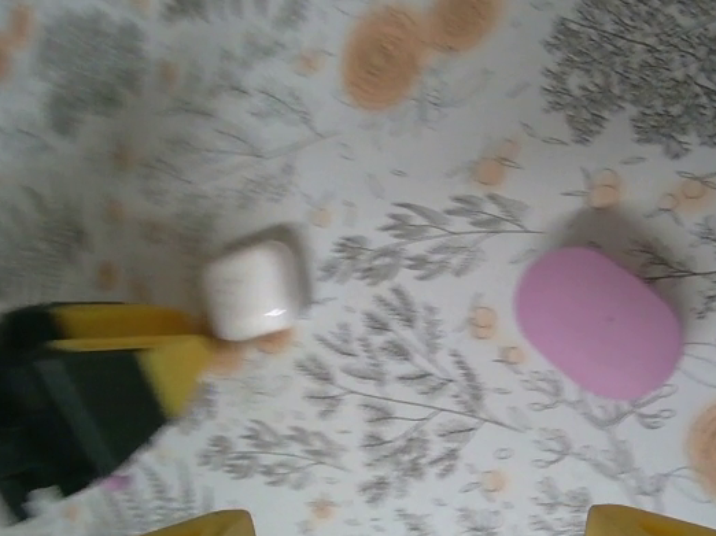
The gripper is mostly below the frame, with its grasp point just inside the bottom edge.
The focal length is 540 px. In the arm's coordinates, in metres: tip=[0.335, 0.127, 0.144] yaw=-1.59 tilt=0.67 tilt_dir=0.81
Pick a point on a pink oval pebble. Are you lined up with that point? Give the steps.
Pink oval pebble: pixel (598, 322)
Where the gripper would land if lowered vertically: (588, 417)
Offset right in the image: about 0.009 m
Offset up in the image: about 0.036 m
Image right, in the arm's axes = (cos(yaw), sin(yaw)) = (cos(-1.59), sin(-1.59)) = (-0.019, -1.000)
Image up, in the arm's axes = (-sin(yaw), cos(yaw)) = (1.000, -0.019)
Move = offset right * image right + offset up * image up = 0.009 * (-0.019, -1.000) + 0.036 * (1.000, -0.019) = (0.036, -0.010) m
Goal = tip + move = (0.335, 0.127) + (0.036, -0.010) = (0.371, 0.117) m
Length of the move = sqrt(0.036^2 + (-0.010)^2) = 0.037 m
Lined up (within 0.02 m)? 0.037 >= 0.02, so no
